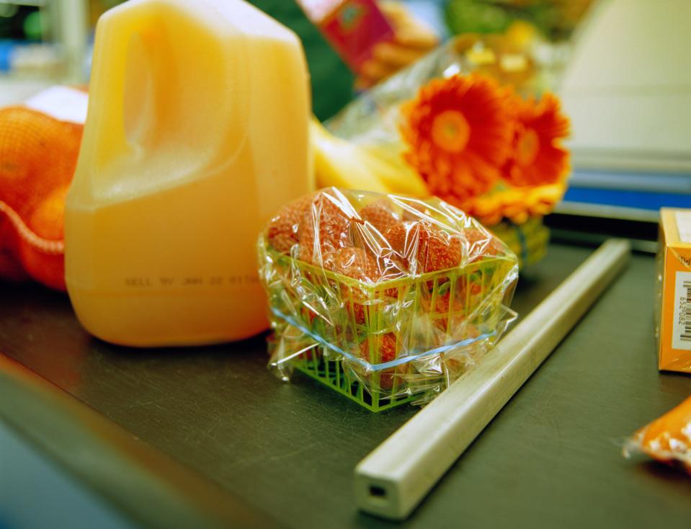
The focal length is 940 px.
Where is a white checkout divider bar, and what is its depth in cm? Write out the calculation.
Location: (478, 394)
Edge pixels: (363, 509), (627, 241)
Size in the image = √((627 - 363)² + (509 - 241)²) = 376 px
Actual size ≈ 19.9 cm
Distance = focal length × actual size / size in the image = 940 × 19.9 / 376 = 49.8 cm
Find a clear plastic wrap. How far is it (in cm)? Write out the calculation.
Location: (382, 293)
Edge pixels: (261, 278), (514, 313)
Size in the image = √((514 - 261)² + (313 - 278)²) = 255 px
Actual size ≈ 14.6 cm
Distance = focal length × actual size / size in the image = 940 × 14.6 / 255 = 53.8 cm
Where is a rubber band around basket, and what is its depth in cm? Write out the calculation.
Location: (385, 363)
Edge pixels: (271, 309), (493, 335)
Size in the image = √((493 - 271)² + (335 - 309)²) = 224 px
Actual size ≈ 12.9 cm
Distance = focal length × actual size / size in the image = 940 × 12.9 / 224 = 54.1 cm
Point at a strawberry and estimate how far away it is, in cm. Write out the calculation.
Location: (323, 228)
Edge pixels: (311, 262), (333, 195)
Size in the image = √((333 - 311)² + (262 - 195)²) = 71 px
Actual size ≈ 4.1 cm
Distance = focal length × actual size / size in the image = 940 × 4.1 / 71 = 54.3 cm
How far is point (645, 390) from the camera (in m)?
0.555
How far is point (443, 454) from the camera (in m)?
0.460
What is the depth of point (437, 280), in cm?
52.8
